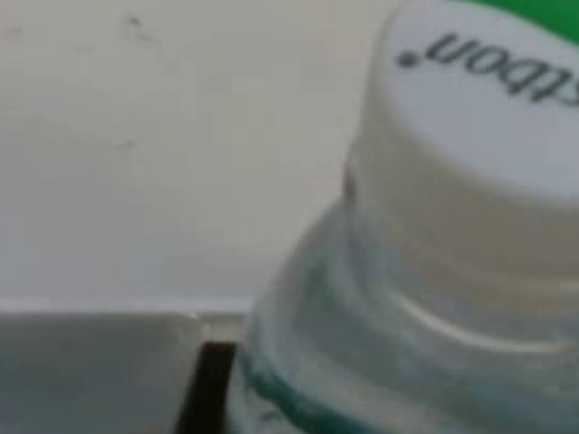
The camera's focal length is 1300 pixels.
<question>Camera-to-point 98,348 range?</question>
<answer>Roughly 9.6 in.</answer>
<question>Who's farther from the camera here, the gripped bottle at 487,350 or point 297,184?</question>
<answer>Point 297,184.</answer>
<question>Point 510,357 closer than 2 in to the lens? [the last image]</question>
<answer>Nope.</answer>
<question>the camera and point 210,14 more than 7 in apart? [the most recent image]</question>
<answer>Yep.</answer>
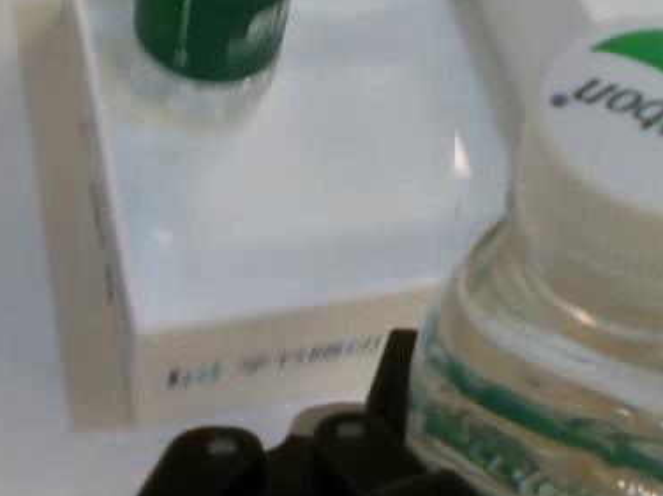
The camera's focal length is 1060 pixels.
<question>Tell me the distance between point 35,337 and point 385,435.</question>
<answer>Roughly 11.2 in.</answer>
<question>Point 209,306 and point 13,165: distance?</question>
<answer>Roughly 4.0 in.</answer>
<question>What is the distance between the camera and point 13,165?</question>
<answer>Roughly 17.0 in.</answer>
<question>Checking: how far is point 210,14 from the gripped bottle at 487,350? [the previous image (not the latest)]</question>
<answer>Roughly 10.9 in.</answer>
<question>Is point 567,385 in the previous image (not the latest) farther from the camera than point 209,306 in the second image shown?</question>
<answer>Nope.</answer>
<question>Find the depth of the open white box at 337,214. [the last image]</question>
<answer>Roughly 17.1 in.</answer>
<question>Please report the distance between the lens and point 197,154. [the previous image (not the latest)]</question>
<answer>Roughly 14.4 in.</answer>
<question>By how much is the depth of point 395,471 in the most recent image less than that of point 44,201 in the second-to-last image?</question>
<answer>8.8 in.</answer>
